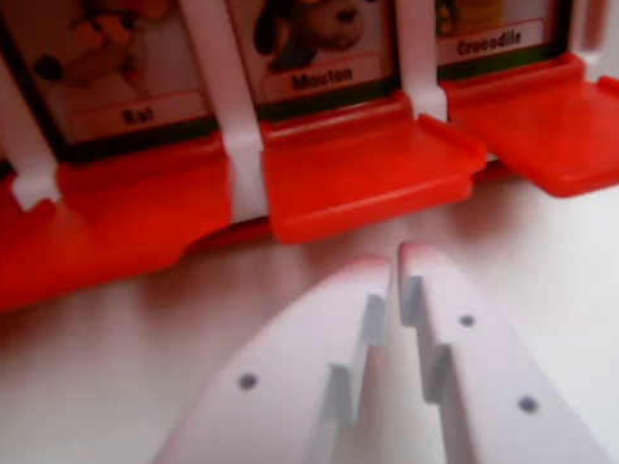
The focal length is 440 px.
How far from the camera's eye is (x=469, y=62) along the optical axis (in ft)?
0.26

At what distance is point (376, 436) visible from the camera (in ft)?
0.27

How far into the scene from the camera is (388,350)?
85mm

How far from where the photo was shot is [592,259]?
88 millimetres

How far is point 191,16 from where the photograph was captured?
6.4 cm

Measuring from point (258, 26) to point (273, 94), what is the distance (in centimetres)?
1.1

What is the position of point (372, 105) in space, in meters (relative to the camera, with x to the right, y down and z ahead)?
(0.011, -0.022, 0.074)

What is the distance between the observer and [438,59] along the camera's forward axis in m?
0.08

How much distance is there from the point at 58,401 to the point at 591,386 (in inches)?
3.88

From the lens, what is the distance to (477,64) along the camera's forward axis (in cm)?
7.8

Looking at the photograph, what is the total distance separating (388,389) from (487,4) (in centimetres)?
7.1

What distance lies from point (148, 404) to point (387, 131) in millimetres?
65

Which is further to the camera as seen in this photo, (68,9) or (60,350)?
(60,350)

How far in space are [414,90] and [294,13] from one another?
0.91 inches

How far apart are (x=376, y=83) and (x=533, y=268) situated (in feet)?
0.16

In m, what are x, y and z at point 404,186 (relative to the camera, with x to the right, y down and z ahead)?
(0.010, -0.005, 0.048)

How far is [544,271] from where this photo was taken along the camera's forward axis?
8.8 centimetres

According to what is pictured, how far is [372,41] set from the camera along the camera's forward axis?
0.07 meters

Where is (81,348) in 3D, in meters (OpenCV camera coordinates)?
(-0.042, 0.021, 0.088)

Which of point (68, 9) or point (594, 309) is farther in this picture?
point (594, 309)
